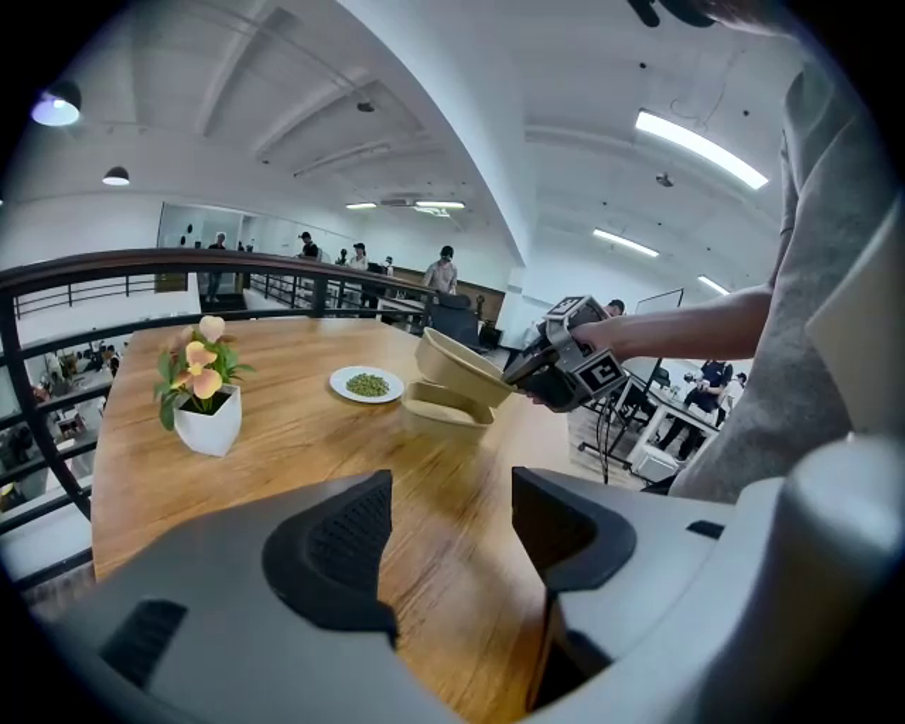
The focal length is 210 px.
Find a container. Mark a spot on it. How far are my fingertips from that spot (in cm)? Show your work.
Where the fingertips would meet: at (466, 463), depth ≈ 11.0 cm
Container: at (447, 362), depth ≈ 31.0 cm
Ahead = object depth − fingertip depth = 31.0 − 11.0 = 20.0 cm
Right of the fingertips ≈ -1.4 cm
Down from the fingertips ≈ -5.8 cm
Distance = √(ahead² + right² + down²) = √(20.0² + (-1.4)² + (-5.8)²) = 20.9 cm
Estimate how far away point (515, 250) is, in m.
3.602
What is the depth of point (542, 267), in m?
4.350
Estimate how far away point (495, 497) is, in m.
0.259
